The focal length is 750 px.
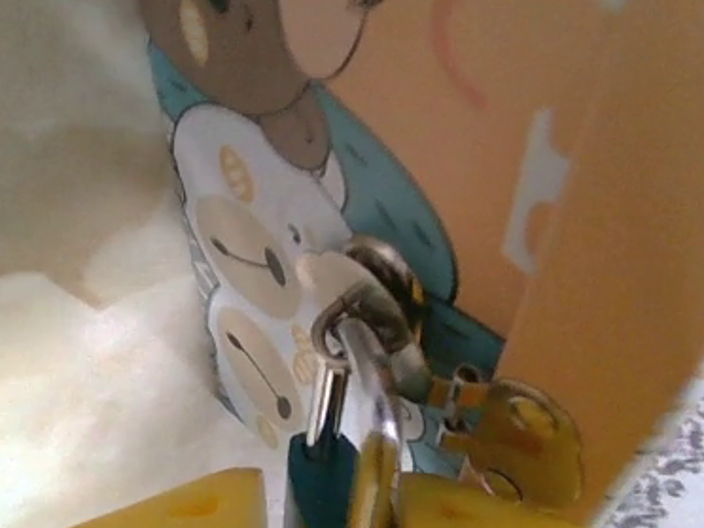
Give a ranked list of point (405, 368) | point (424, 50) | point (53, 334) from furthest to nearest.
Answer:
1. point (53, 334)
2. point (405, 368)
3. point (424, 50)

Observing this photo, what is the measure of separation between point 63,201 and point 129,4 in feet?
0.090

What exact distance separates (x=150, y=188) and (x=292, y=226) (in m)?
0.029

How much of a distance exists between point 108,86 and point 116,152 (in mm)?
11

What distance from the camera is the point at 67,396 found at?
12.2 cm

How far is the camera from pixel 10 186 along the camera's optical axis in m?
0.090

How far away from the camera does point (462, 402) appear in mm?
81

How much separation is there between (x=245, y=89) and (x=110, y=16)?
20 mm

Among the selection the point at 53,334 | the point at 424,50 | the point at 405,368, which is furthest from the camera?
the point at 53,334

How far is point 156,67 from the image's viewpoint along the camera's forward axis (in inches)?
3.71

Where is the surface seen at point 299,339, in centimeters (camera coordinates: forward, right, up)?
(10.8, -0.8, -1.1)

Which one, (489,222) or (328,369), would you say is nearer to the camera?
(489,222)

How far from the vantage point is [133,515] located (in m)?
0.077

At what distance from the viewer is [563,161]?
0.186ft

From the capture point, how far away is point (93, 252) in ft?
0.351

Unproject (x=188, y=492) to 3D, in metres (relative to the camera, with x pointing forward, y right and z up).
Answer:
(0.083, -0.018, -0.025)

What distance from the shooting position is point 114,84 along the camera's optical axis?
9.2cm

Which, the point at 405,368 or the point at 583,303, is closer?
the point at 583,303

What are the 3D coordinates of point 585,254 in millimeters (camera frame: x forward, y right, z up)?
(60, 18, 1)

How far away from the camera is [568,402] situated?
0.070m

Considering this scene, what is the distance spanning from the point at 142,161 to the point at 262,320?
3.0 centimetres

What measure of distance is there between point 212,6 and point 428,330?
0.042 m

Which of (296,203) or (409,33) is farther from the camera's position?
(296,203)
